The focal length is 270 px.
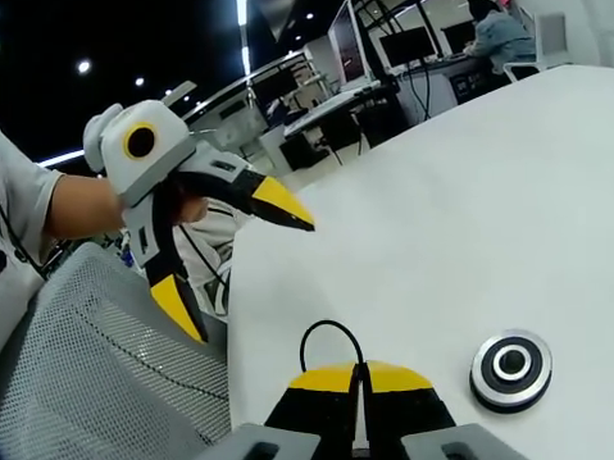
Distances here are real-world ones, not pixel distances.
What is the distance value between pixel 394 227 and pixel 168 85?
16.388ft

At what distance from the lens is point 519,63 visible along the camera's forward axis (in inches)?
42.29

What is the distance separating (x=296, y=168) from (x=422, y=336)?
3.77 m

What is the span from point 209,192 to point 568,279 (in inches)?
10.57

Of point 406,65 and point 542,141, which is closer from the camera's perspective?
point 542,141

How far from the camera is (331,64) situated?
4265 mm

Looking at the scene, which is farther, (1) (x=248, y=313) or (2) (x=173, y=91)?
(2) (x=173, y=91)

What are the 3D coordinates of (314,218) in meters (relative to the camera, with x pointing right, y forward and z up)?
(0.011, 0.386, 0.016)

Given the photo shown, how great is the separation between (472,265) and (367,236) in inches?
4.86

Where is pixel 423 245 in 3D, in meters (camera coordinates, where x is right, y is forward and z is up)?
(0.101, 0.221, -0.013)

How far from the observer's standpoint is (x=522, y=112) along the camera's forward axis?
0.34 meters

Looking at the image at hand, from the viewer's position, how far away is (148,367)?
0.639 feet

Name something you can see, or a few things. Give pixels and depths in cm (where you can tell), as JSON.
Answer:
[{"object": "ring", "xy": [328, 344]}, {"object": "wheel", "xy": [513, 368], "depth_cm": 8.6}]

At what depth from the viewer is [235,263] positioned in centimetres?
40.6

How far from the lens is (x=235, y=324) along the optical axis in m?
0.27

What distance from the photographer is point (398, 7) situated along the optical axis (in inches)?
124.82

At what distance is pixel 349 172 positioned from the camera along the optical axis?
0.48m

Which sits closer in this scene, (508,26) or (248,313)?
(248,313)
